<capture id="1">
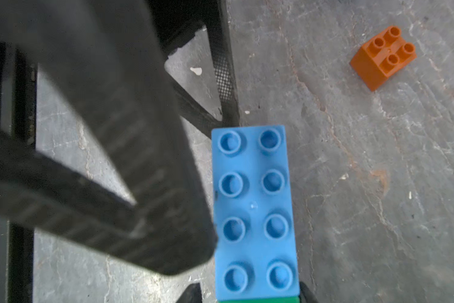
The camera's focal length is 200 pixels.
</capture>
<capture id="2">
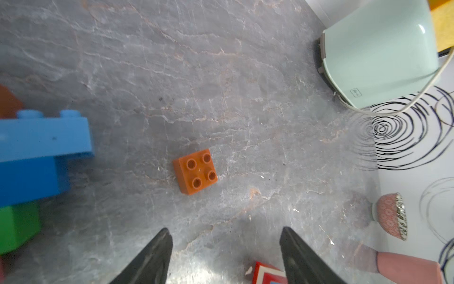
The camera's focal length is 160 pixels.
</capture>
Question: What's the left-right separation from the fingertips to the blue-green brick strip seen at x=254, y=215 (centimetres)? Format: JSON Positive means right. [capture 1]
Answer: {"right_cm": 0.3}

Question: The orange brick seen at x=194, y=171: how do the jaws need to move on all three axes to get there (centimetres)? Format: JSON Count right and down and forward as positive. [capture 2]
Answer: {"right_cm": -2.7, "down_cm": -0.3, "forward_cm": 5.5}

